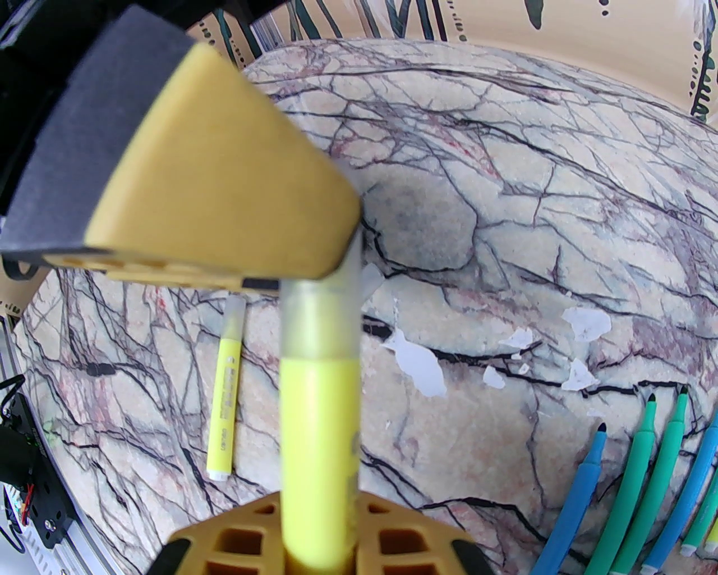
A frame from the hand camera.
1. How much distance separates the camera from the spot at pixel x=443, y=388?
approx. 20.5 centimetres
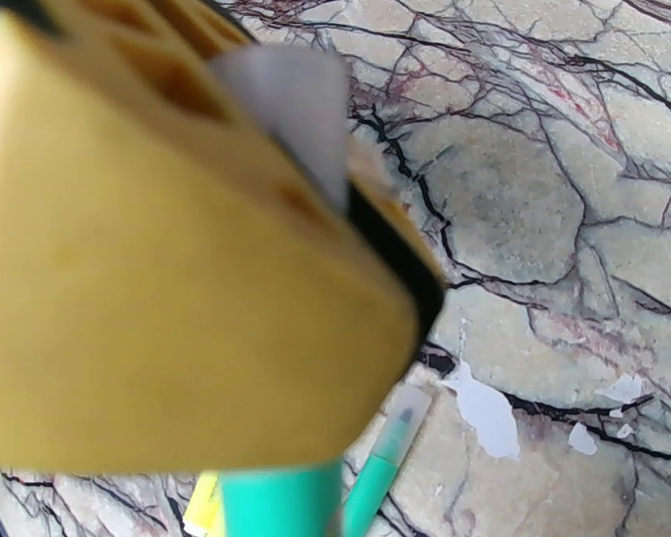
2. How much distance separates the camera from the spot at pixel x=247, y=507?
approx. 6.0 centimetres
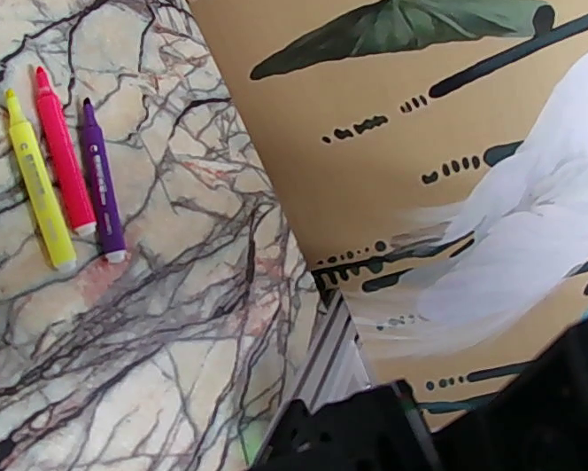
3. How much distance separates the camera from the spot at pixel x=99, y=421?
approx. 34.5 centimetres
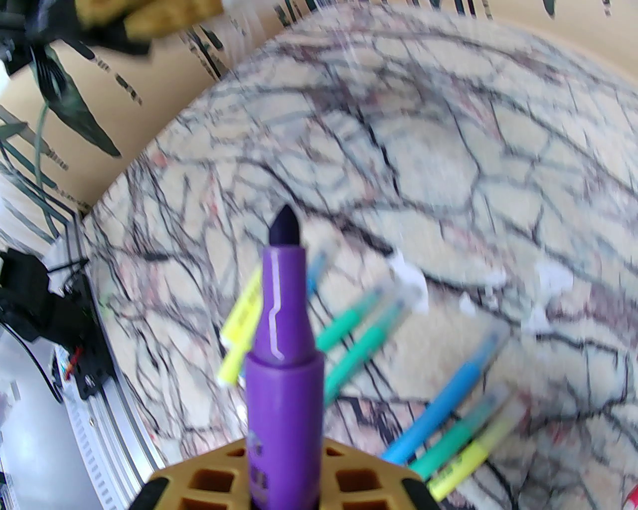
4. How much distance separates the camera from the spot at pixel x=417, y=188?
approx. 26.4 centimetres
